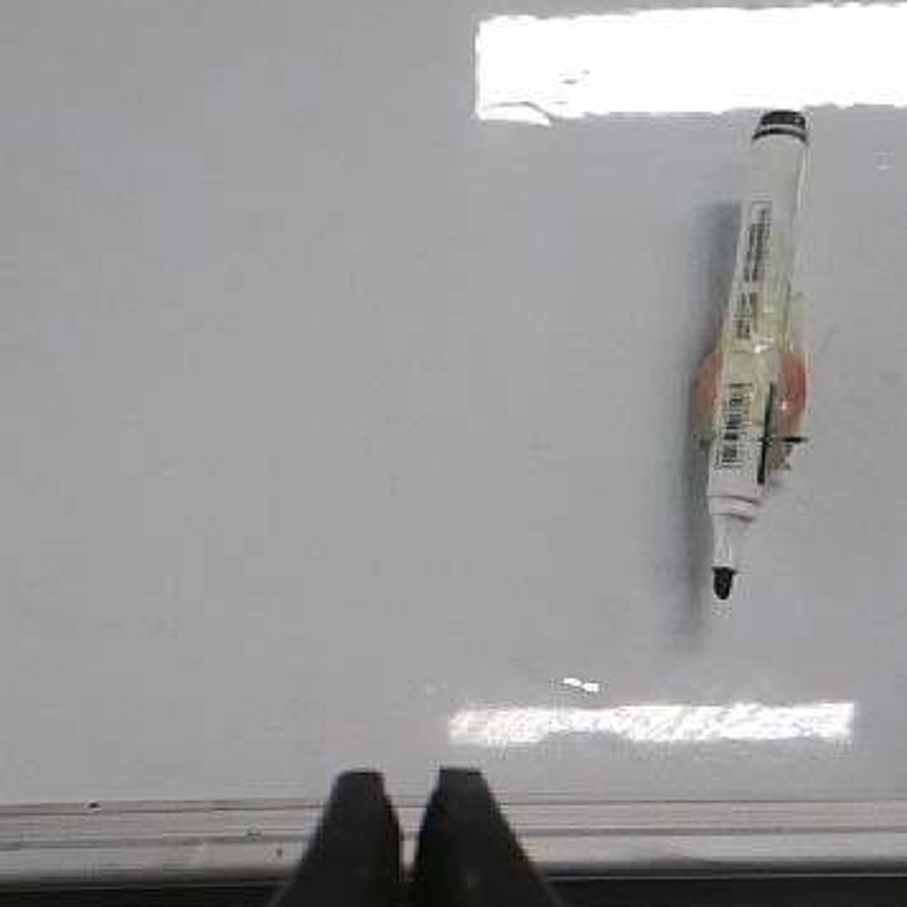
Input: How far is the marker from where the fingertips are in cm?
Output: Approximately 24.6 cm
